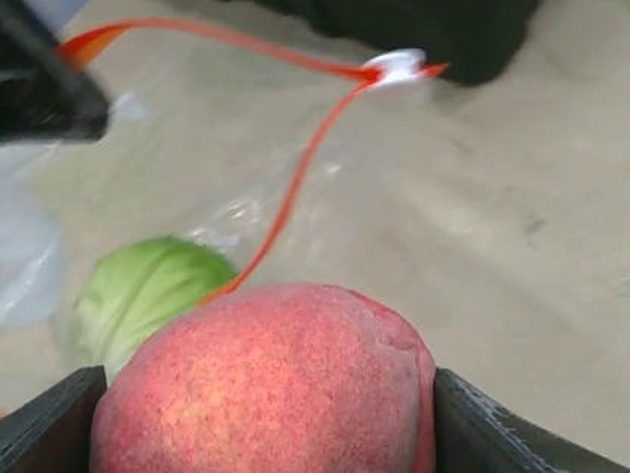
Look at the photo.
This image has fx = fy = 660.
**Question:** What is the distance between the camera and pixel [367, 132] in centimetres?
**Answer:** 43.7

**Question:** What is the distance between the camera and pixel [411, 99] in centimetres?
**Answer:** 43.7

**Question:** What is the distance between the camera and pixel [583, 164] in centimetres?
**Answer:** 37.8

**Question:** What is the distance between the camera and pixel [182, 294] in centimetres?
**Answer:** 33.6

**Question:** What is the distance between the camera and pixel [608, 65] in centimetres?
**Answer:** 40.1

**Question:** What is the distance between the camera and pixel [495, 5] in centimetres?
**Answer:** 36.1

